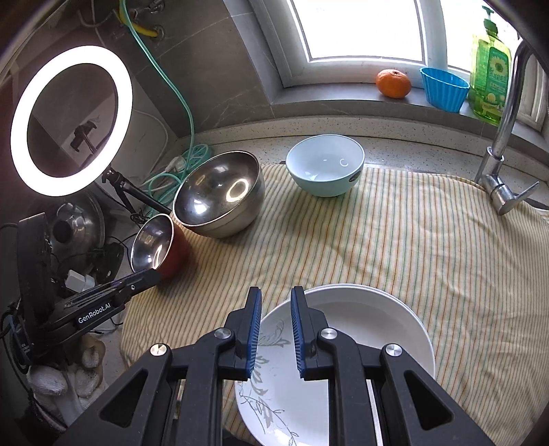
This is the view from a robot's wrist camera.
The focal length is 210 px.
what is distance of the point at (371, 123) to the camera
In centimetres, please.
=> The depth is 35.8 cm.
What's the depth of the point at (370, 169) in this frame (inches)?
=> The camera is 11.9 in from the point at (370, 169).
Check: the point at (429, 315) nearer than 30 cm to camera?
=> yes
